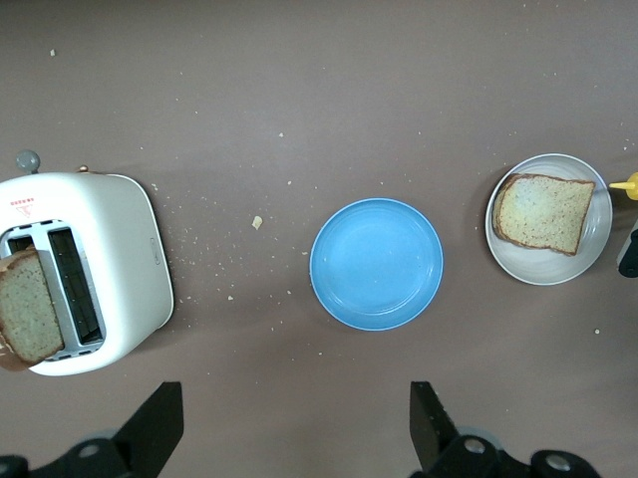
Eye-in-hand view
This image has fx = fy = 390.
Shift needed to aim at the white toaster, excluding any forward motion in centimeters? Left: 21.8 cm / up: 2.1 cm.
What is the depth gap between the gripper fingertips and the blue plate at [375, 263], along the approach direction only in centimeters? Around 42.8 cm.
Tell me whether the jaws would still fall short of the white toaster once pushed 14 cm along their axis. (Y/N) Y.
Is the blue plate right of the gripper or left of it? Right.
